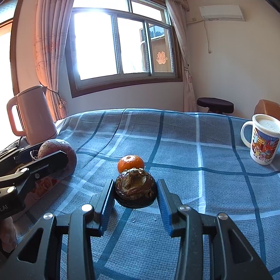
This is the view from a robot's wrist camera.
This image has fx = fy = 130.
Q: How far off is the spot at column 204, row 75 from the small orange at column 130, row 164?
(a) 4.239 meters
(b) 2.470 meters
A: b
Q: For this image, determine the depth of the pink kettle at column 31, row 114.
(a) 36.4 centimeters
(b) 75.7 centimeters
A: a
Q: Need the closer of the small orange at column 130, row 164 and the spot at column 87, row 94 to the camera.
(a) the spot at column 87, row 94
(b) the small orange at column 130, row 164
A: b
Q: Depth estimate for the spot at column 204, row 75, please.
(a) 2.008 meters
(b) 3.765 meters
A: a
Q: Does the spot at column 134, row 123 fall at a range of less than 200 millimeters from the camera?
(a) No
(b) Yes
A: a
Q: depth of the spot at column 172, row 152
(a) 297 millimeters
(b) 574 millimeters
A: a
